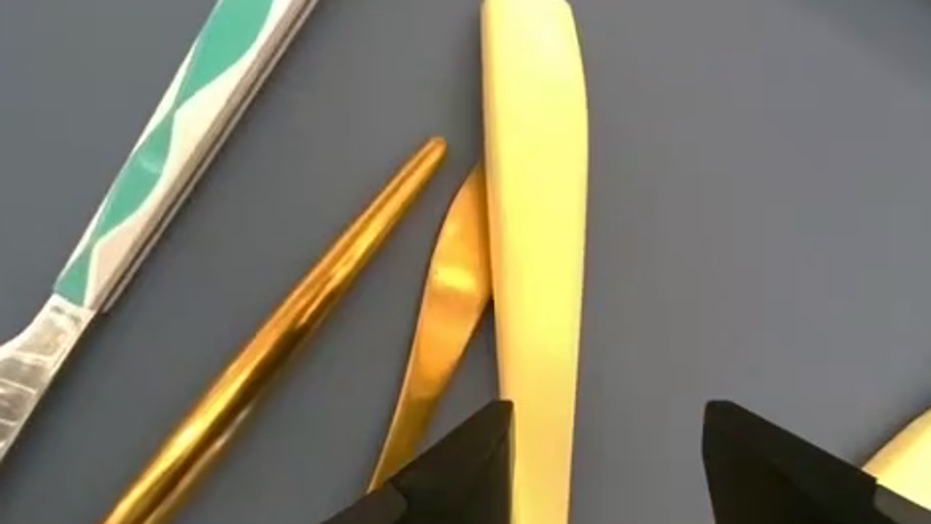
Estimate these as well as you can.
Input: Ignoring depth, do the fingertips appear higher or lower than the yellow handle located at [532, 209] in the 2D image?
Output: Lower.
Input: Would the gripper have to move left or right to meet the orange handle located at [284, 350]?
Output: Left.
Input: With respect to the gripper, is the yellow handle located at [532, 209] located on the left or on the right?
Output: Left.
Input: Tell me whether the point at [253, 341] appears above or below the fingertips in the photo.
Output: Above.
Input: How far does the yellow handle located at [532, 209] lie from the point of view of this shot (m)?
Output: 0.114 meters.
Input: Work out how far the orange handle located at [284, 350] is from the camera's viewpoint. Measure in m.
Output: 0.107 meters.
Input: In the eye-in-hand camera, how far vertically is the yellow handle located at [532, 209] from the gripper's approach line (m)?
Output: 0.034 meters up.
